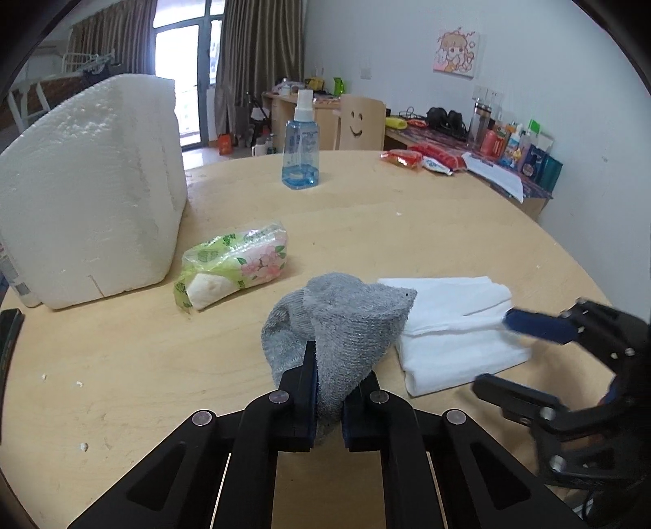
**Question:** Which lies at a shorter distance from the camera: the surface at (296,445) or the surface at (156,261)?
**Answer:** The surface at (296,445).

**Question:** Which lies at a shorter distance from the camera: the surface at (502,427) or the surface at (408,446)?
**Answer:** The surface at (408,446).

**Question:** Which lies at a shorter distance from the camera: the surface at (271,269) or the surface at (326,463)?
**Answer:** The surface at (326,463).

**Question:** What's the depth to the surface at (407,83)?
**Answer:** ~114.4 centimeters.

